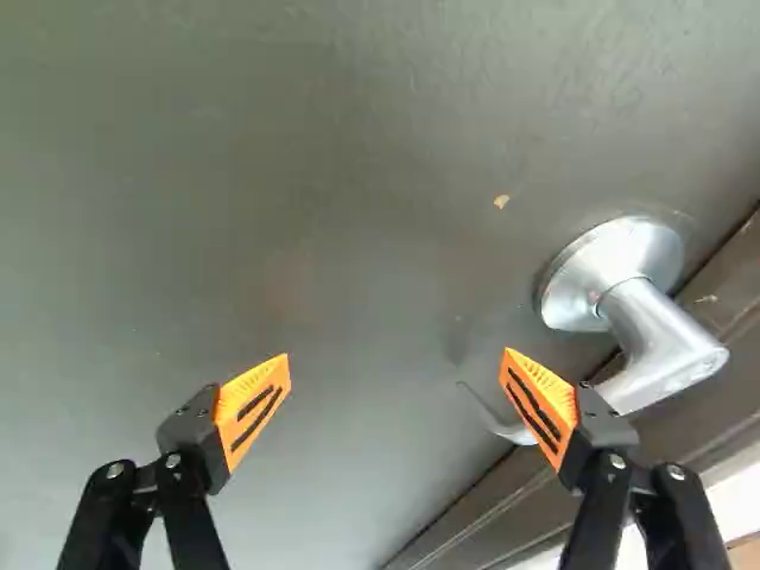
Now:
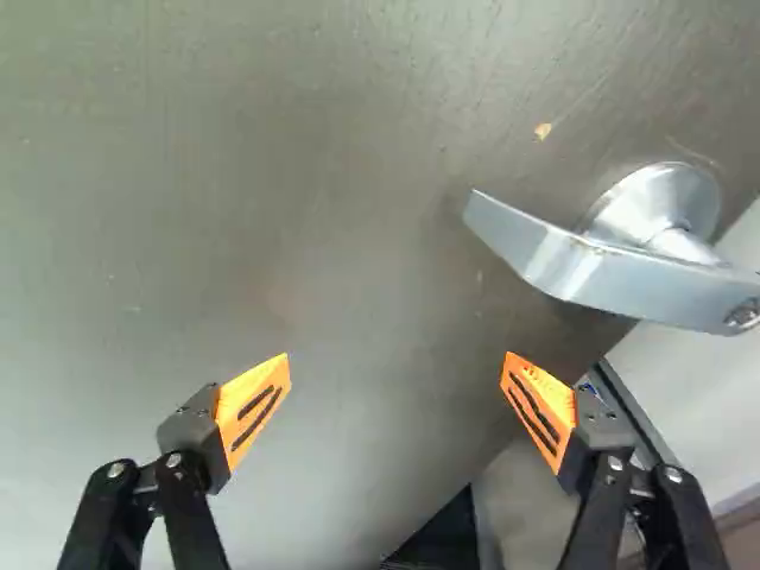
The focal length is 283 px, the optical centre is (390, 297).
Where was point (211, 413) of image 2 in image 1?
on the gripper
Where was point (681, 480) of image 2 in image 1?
on the gripper
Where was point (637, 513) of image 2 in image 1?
on the gripper
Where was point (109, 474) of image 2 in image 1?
on the gripper
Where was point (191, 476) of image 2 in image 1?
on the gripper
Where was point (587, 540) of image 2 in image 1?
on the gripper
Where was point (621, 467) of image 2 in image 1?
on the gripper
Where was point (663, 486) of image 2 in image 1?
on the gripper
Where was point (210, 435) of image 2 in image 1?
on the gripper
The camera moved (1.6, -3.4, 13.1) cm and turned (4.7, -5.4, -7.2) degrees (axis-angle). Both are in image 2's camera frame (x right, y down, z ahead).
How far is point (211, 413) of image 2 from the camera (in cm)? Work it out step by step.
Same point in image 1: it moves with the camera, so can't triangulate
Depth ≈ 12.2 cm
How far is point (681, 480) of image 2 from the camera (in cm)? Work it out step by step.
Same point in image 1: it moves with the camera, so can't triangulate
Depth ≈ 9.4 cm
